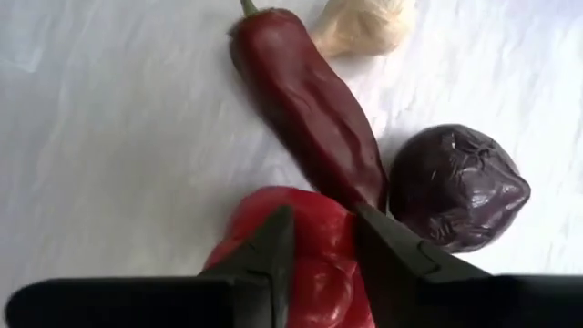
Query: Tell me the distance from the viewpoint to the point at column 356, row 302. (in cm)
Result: 9.5
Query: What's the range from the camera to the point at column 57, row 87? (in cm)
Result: 14.7
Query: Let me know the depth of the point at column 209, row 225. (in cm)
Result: 16.0
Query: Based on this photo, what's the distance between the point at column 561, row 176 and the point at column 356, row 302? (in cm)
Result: 19.4
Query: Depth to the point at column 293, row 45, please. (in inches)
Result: 5.2
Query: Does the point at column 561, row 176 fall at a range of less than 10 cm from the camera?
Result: no
